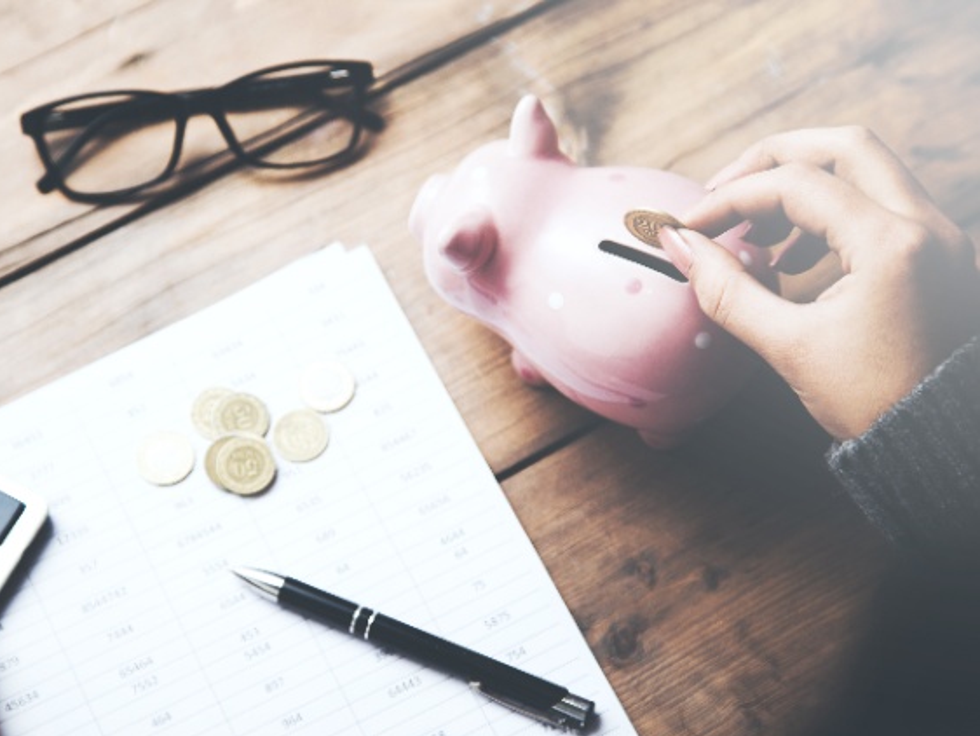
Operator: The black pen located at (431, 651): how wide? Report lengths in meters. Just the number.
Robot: 0.010
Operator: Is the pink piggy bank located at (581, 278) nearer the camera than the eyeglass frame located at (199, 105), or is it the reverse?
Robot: pink piggy bank
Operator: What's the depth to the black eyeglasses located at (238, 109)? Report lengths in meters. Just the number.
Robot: 0.560
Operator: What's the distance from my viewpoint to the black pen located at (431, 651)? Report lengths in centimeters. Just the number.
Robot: 49.9
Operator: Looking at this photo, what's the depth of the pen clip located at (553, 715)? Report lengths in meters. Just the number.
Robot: 0.493
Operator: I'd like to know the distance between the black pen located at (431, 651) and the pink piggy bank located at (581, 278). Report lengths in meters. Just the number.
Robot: 0.144
